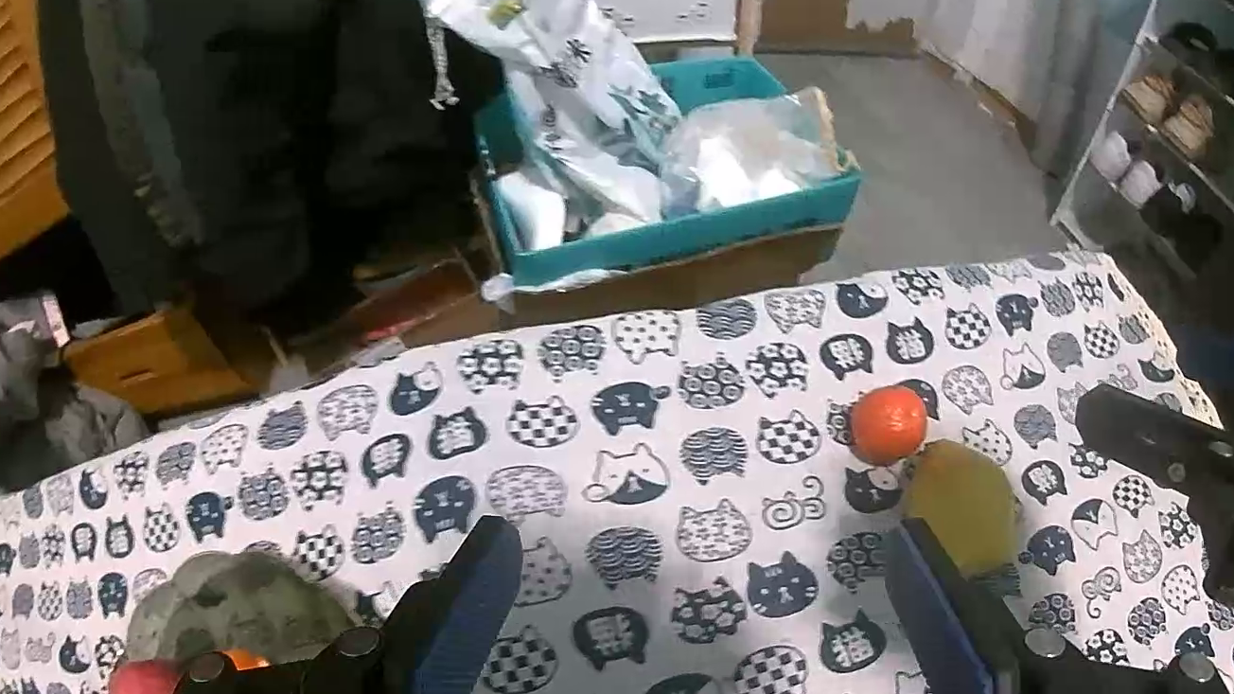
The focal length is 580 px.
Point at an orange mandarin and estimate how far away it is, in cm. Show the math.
Pixel: (889, 425)
Edge pixels: (878, 389), (899, 460)
Apparent span = √((899 - 878)² + (460 - 389)²) = 74 px
True span ≈ 4.4 cm
Depth = focal length × true span / apparent span = 580 × 4.4 / 74 = 34.5 cm
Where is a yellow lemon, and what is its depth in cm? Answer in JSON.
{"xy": [961, 507], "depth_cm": 29.0}
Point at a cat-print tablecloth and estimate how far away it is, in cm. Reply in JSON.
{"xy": [666, 583], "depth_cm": 29.3}
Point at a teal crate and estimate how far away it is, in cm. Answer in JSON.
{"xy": [685, 223], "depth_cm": 48.7}
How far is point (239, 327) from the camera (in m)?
0.66
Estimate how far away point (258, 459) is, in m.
0.29
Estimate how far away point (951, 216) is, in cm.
112.5
